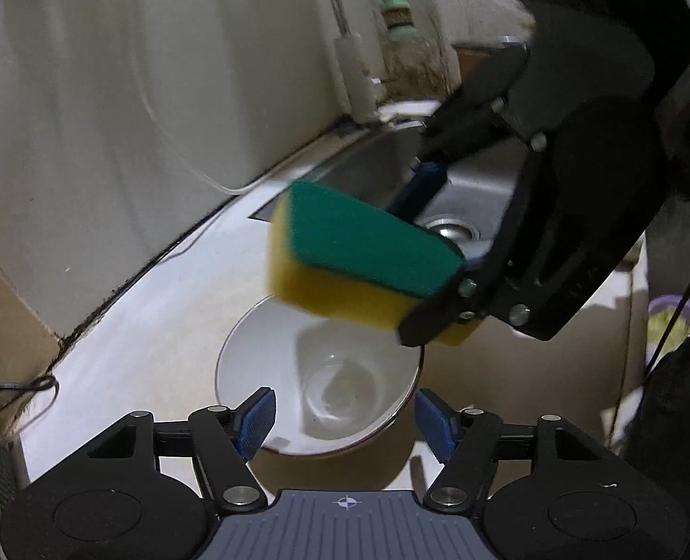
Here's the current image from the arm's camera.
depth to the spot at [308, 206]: 6 in.
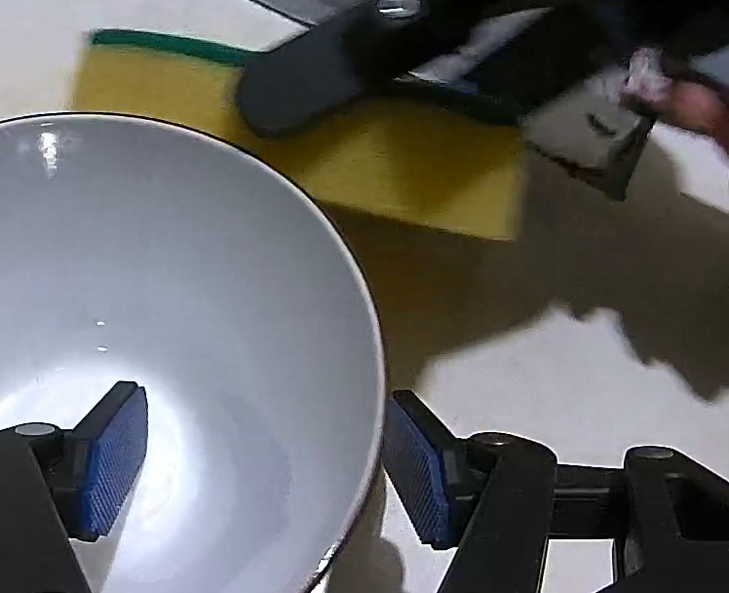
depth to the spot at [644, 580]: 3 in.
